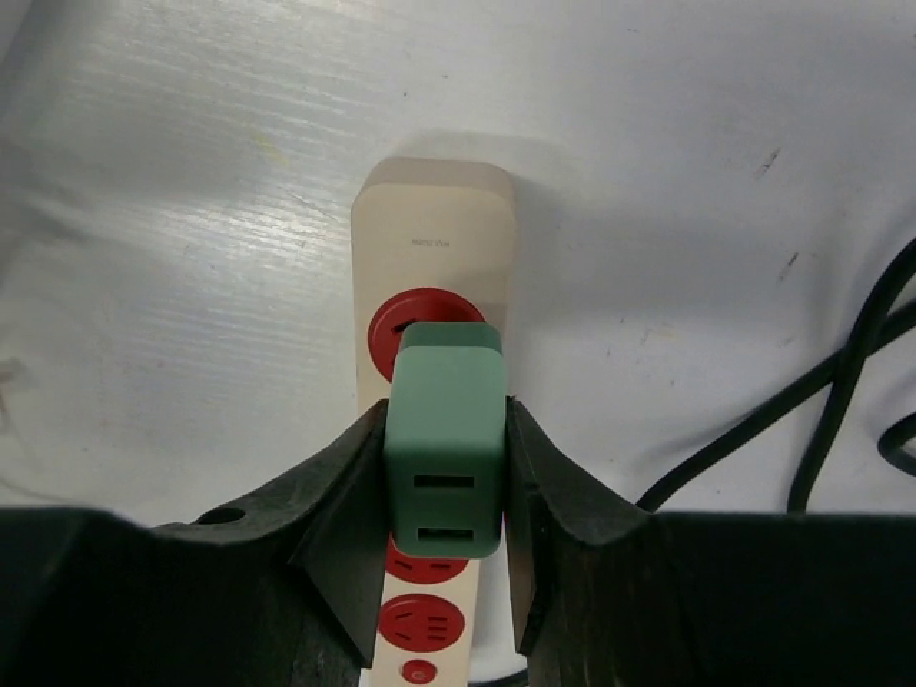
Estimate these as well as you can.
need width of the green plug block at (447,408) 2.5 centimetres
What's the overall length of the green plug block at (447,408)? 5.5 centimetres
